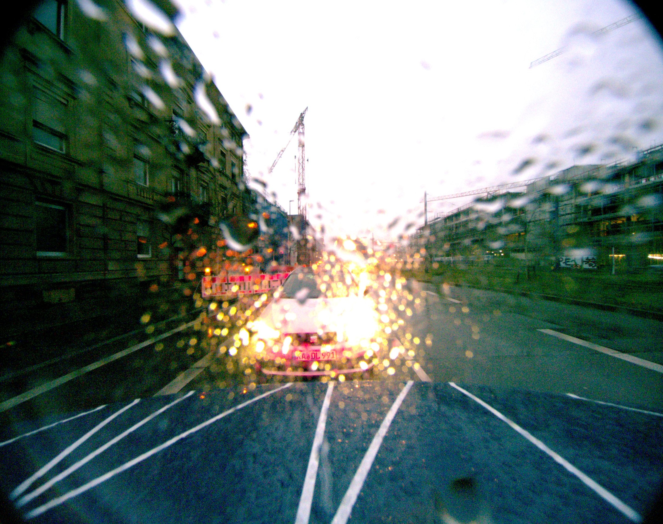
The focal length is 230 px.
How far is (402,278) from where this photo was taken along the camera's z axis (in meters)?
17.6

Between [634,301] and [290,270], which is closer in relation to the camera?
[634,301]

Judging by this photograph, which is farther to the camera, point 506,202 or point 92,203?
point 506,202

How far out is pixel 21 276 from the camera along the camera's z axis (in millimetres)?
7024

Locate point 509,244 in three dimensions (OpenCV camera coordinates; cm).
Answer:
(4832, -557, 6375)

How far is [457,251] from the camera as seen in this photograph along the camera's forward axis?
75856 mm

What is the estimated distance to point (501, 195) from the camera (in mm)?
64299

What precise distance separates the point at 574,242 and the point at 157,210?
64.9 m

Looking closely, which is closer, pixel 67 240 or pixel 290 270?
pixel 67 240

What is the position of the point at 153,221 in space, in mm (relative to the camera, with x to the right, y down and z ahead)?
(-9311, -2240, 12076)

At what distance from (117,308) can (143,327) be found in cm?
293

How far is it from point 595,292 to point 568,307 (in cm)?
618

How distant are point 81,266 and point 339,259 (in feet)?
47.3

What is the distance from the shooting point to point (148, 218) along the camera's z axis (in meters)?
11.7

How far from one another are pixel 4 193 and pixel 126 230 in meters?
3.85

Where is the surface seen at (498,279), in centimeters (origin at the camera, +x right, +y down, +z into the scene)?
(1354, 119, 1907)

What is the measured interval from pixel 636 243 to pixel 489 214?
108 feet

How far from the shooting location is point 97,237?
927 centimetres

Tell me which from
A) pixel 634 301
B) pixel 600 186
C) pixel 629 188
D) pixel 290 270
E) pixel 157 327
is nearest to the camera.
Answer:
pixel 157 327

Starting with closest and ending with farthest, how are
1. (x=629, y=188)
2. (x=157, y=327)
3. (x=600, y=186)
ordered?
(x=157, y=327) < (x=629, y=188) < (x=600, y=186)

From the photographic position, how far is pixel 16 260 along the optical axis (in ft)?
22.7

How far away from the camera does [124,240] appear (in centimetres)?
1039

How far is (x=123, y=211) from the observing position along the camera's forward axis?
10.4 meters
